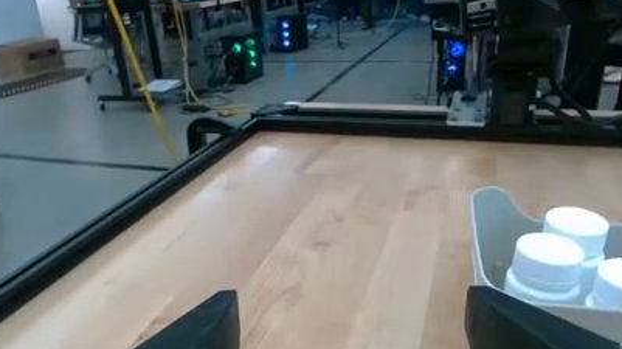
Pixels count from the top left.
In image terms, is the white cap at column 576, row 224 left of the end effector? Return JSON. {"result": false}
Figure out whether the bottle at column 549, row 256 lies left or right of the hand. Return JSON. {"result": "right"}
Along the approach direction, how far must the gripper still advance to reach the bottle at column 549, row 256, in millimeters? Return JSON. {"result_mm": 157}
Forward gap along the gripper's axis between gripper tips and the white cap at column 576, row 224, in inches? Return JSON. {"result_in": 7.4}
